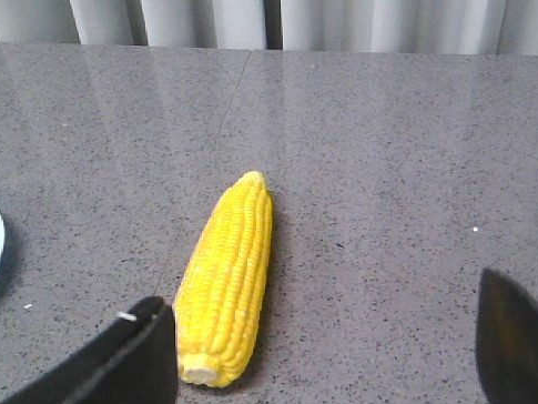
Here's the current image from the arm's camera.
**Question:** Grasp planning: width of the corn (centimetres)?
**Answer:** Approximately 4.8 cm.

